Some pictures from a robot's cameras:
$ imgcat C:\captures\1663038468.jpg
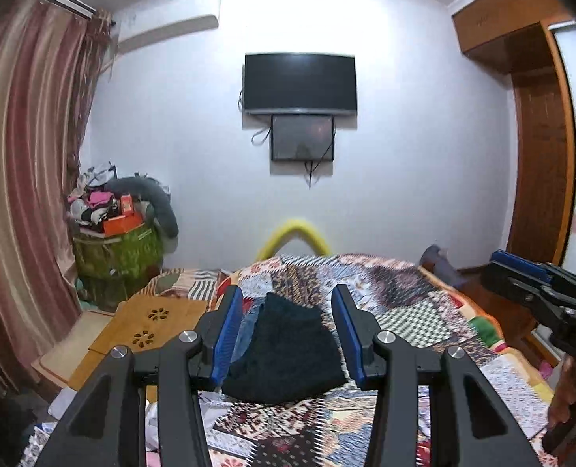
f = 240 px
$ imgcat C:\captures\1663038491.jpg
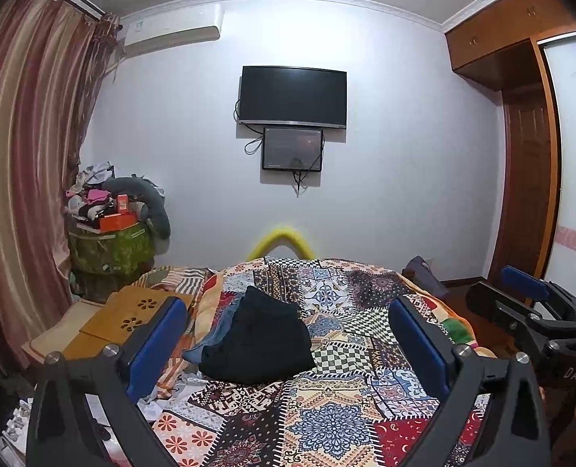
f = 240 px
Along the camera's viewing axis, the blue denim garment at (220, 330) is 61 cm out.
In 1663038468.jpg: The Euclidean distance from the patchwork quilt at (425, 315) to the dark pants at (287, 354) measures 46 cm.
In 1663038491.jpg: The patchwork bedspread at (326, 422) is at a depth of 30 cm.
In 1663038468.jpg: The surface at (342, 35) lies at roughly 126 cm from the camera.
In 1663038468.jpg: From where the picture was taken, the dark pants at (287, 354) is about 55 cm away.
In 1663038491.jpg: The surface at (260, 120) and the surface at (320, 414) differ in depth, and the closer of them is the surface at (320, 414).
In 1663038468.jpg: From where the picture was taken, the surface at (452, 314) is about 61 cm away.
